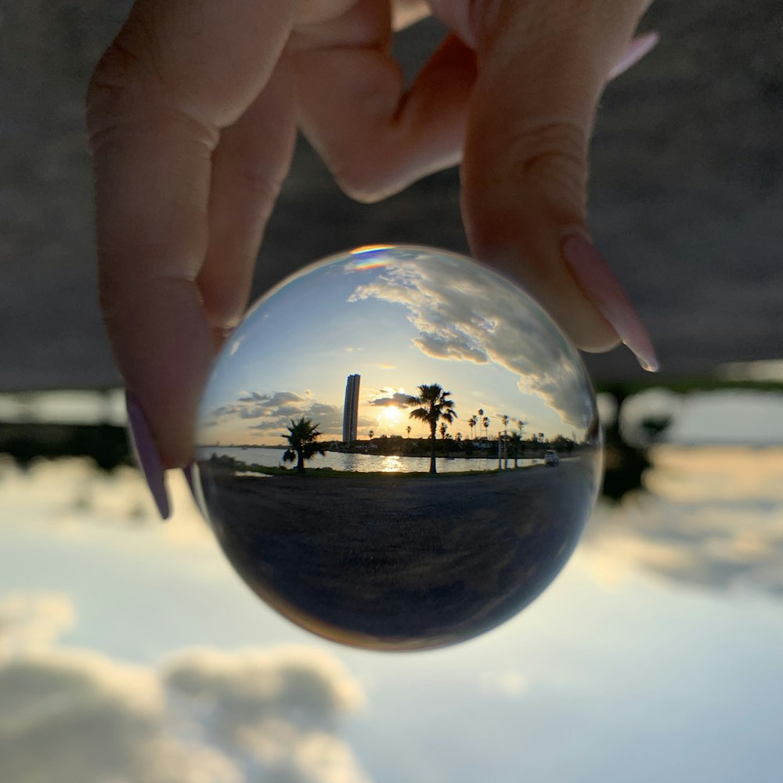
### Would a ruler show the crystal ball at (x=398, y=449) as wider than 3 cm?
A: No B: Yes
B

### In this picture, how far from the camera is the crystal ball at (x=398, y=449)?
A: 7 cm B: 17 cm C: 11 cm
B

